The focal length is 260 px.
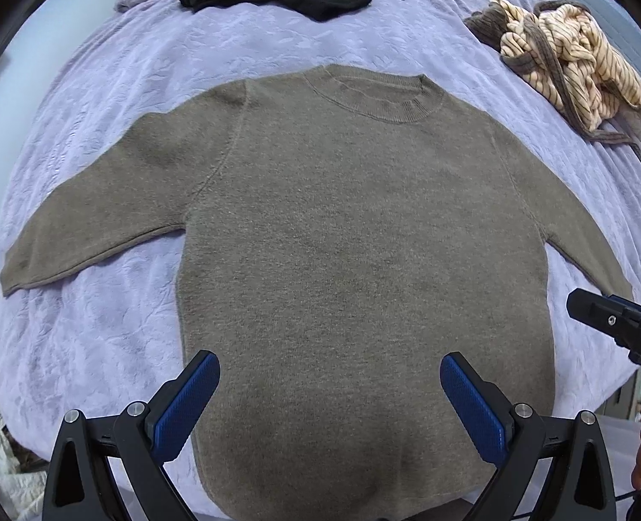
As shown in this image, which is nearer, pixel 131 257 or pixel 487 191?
pixel 131 257

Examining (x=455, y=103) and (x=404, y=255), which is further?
(x=455, y=103)

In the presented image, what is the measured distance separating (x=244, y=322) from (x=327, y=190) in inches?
5.53

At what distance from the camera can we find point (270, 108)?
25.8 centimetres

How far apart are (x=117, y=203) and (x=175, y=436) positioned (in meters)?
0.273

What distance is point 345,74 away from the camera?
276mm

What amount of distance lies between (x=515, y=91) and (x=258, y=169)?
500 mm

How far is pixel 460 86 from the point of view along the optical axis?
304 mm

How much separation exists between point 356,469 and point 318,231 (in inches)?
8.58

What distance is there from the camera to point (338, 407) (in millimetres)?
197

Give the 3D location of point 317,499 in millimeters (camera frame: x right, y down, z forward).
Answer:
(-4, 217, 167)

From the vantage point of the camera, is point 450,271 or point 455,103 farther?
point 455,103

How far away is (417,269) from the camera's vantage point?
23.2 cm

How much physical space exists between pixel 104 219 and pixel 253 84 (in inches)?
9.15

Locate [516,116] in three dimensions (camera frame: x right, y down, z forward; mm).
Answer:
(329, -253, 308)

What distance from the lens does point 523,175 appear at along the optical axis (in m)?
0.279

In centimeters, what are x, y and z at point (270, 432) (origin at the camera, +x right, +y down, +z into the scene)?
(-4.5, 14.8, 19.1)

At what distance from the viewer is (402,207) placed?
0.808ft

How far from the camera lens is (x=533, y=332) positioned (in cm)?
22.8

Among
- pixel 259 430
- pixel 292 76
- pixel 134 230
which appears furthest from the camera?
pixel 292 76

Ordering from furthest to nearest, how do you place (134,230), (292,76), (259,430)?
(292,76)
(134,230)
(259,430)

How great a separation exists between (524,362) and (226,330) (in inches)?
12.51

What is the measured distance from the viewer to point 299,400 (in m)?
0.200
